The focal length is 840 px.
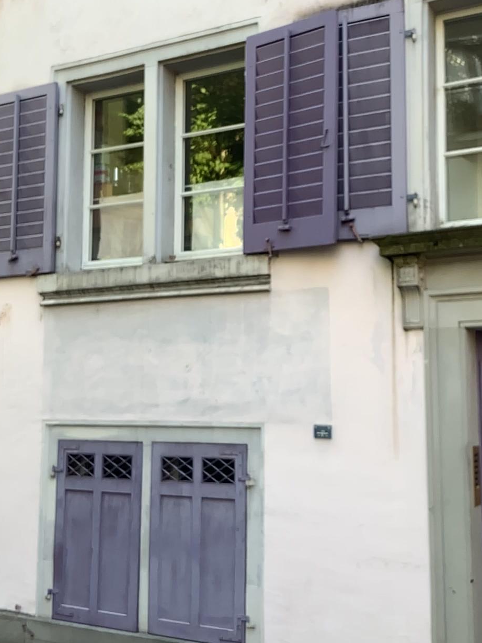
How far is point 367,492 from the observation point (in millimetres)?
4556

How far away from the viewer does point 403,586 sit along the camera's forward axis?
14.4ft

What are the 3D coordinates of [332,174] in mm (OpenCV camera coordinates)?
(521, -833, 4748)

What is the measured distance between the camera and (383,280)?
15.1 feet

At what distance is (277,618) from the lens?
4799 millimetres

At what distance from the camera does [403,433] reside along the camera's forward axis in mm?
4454

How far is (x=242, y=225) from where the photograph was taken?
16.3 feet

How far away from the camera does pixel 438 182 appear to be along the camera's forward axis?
4586 mm

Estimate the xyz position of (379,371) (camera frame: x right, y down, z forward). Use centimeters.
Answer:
(76, 27, 459)

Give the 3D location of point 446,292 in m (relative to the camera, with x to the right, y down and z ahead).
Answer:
(1.09, -0.15, 4.42)

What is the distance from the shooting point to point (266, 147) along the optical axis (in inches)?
193

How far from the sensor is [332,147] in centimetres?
476
